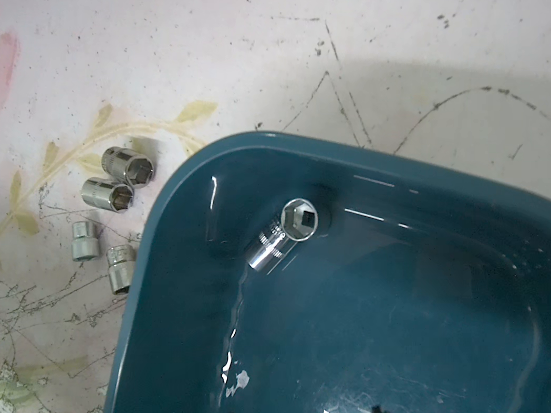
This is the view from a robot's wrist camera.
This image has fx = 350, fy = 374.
Q: Depth order question: does pixel 103,202 come after pixel 367,265 going away from the camera?
[a] No [b] Yes
A: b
Q: Please report the distance between the lens and pixel 132,331.
[a] 142 millimetres [b] 232 millimetres
A: a
Q: is the box floor near 453,334 closer than 80 millimetres to the camera
[a] No [b] Yes
A: a
Q: Which would the camera see as farther away: pixel 470,7 or pixel 91,75?
[a] pixel 470,7 [b] pixel 91,75
A: b
Q: How far off is pixel 123,50 from whoever took this picture?
[a] 1275 millimetres [b] 734 millimetres [c] 244 millimetres [d] 423 millimetres
A: c
Q: At what distance from the camera does pixel 475,248 appear?
[a] 305 millimetres [b] 69 millimetres [c] 145 millimetres
A: c
